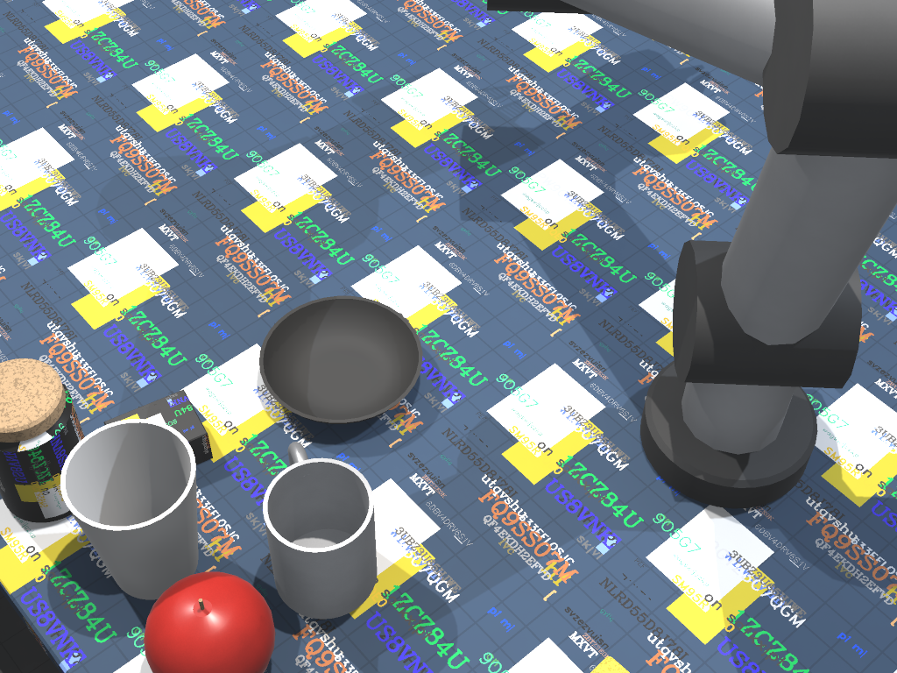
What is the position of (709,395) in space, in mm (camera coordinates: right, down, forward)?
(181, 41, 906)

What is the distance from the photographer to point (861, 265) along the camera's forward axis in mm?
1107

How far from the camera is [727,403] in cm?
89.9

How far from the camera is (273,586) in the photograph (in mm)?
903

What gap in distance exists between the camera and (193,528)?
0.86 m

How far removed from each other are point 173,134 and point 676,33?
59.5cm

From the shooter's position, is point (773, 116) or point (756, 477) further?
point (756, 477)

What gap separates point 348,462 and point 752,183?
1.509 feet

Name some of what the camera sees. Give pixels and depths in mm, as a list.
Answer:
- bowl [341, 359]: 1027 mm
- jar [35, 439]: 860 mm

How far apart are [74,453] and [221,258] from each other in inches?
11.84

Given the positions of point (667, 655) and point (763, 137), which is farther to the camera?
point (763, 137)

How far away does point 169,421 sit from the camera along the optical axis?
3.120 ft

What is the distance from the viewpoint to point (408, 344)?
101.8 centimetres

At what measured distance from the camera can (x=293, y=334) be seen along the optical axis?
1.03 meters

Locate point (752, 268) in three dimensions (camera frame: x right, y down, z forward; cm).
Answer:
(18.0, -4.0, 77.4)

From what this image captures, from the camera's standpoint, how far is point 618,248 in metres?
1.11

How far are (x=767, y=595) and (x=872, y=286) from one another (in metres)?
0.32
